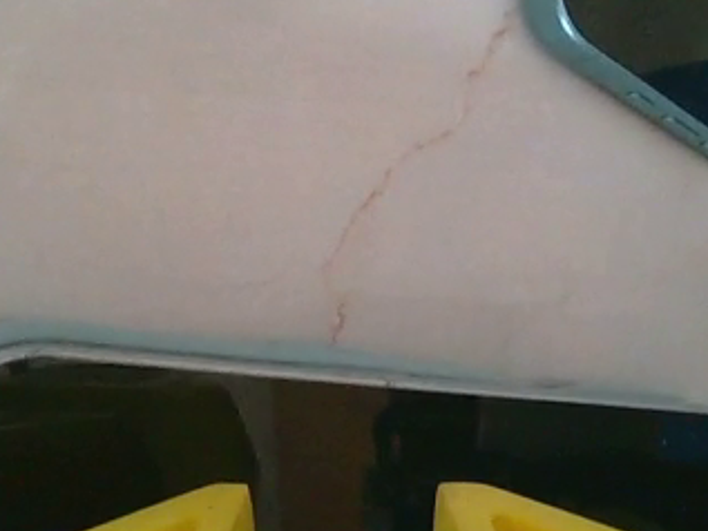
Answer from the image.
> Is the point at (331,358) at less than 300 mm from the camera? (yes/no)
yes
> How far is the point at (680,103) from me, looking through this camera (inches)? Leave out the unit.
7.0
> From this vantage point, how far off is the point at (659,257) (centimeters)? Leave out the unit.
18.6
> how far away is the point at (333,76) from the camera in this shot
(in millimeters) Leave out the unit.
138
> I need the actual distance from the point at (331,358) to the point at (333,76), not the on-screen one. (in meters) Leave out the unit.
0.044
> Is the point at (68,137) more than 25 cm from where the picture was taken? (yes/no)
no
